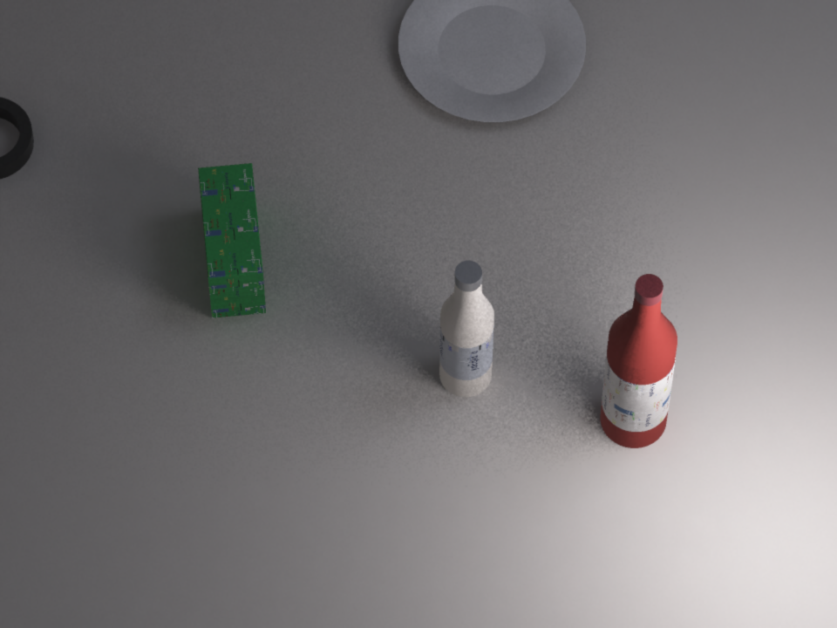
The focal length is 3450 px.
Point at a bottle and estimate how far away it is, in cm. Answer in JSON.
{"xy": [639, 369], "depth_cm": 376.0}
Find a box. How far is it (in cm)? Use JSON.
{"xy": [232, 240], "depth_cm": 394.8}
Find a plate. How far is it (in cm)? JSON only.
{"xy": [492, 55], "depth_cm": 418.3}
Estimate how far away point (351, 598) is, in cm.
382.6
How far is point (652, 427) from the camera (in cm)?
388.7
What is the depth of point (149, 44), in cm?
419.5
